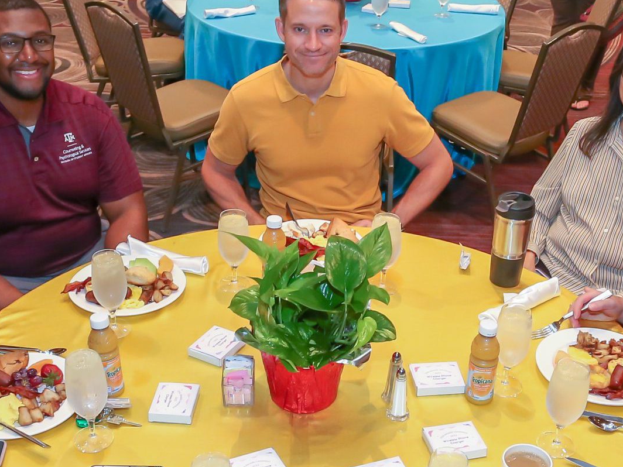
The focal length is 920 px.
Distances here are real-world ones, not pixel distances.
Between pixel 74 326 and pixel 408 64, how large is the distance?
278 centimetres

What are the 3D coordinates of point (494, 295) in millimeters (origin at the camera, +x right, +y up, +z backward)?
(487, -166, -2435)

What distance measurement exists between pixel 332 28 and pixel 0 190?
47.9 inches

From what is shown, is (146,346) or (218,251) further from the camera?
(218,251)

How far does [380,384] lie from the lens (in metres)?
2.10

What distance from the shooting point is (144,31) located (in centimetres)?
758

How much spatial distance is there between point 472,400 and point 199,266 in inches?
34.4

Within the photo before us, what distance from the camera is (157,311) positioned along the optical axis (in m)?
2.35

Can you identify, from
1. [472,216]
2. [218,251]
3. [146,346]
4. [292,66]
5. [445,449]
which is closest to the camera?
[445,449]

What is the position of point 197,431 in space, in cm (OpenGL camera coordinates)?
(-24, -42, -193)

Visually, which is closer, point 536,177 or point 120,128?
point 120,128

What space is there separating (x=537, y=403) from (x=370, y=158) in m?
1.50

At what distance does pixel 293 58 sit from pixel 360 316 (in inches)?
62.0

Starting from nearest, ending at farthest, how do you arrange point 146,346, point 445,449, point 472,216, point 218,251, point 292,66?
point 445,449
point 146,346
point 218,251
point 292,66
point 472,216

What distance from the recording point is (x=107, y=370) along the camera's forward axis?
2.01 meters

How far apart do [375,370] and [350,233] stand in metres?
0.50

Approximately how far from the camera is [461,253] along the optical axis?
2626mm

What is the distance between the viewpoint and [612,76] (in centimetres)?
290

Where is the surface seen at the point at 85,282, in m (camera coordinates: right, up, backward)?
(-0.60, -0.13, -2.43)

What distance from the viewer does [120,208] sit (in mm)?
3166

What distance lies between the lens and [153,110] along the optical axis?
4428 mm

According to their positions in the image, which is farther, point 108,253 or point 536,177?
point 536,177

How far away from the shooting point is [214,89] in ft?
15.8
